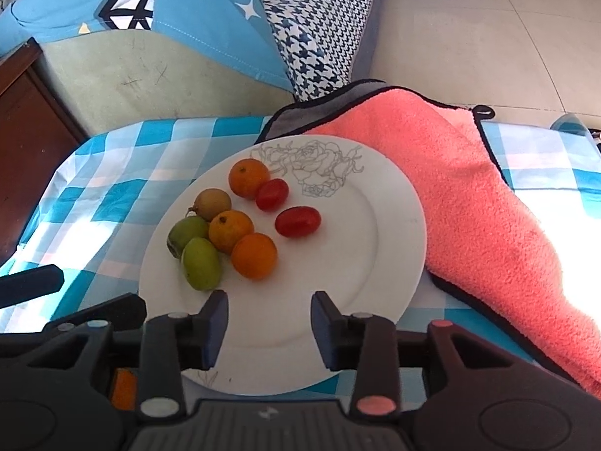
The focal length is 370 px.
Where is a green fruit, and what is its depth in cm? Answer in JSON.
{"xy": [202, 267], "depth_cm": 23.4}
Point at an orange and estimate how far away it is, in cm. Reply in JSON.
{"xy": [254, 256], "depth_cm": 22.4}
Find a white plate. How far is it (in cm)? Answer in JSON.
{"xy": [364, 256], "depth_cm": 21.9}
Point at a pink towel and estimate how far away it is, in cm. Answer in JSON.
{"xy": [487, 243], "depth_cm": 17.7}
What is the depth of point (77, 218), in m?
0.377
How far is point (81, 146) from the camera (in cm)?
45.4
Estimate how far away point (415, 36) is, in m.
0.977
